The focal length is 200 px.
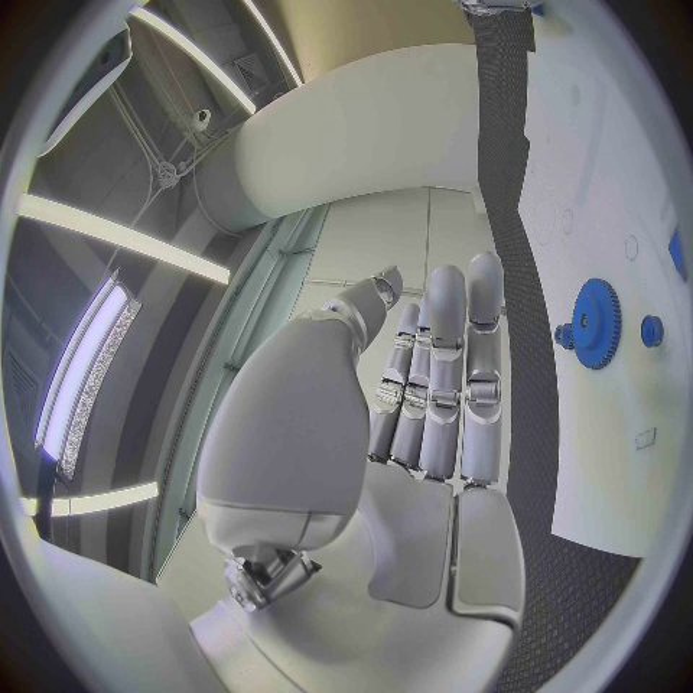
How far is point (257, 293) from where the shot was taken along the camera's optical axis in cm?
198.4

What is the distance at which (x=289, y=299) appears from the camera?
187.0 centimetres

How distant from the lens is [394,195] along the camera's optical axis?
1.50m

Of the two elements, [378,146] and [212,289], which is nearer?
[378,146]

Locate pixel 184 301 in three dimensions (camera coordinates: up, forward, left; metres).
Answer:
(0.341, 1.386, 1.489)

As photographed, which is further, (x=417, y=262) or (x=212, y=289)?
(x=212, y=289)

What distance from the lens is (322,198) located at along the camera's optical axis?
1347mm

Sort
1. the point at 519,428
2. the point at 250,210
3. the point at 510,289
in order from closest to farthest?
the point at 519,428, the point at 510,289, the point at 250,210

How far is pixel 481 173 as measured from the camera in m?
0.38

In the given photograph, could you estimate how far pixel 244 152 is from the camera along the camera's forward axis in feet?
3.49

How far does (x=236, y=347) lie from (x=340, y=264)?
120.0 cm

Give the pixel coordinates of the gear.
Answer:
(595, 325)

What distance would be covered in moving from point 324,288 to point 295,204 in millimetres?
672

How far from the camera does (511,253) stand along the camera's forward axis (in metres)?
0.27

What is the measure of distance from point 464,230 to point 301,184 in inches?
48.65

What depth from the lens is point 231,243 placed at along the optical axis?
181.2 cm

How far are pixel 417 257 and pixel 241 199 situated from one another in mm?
1538

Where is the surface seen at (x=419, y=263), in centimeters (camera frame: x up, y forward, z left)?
(44.7, 120.0, -46.0)
